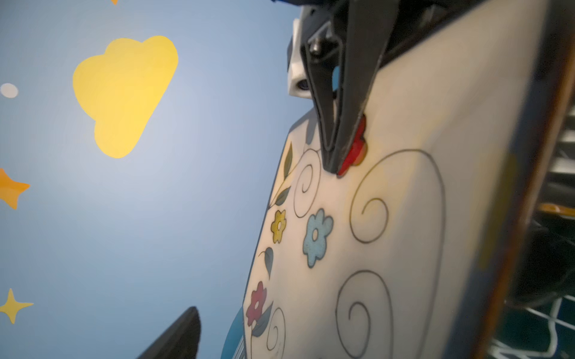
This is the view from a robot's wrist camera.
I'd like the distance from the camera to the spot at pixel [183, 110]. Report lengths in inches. 17.5 inches
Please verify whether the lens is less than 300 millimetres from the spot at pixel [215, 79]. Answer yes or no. no
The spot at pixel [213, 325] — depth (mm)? 532 millimetres
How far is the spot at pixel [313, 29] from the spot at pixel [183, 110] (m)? 0.428 metres
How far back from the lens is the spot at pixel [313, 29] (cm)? 10.3 centimetres
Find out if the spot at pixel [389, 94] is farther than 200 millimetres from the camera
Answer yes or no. no
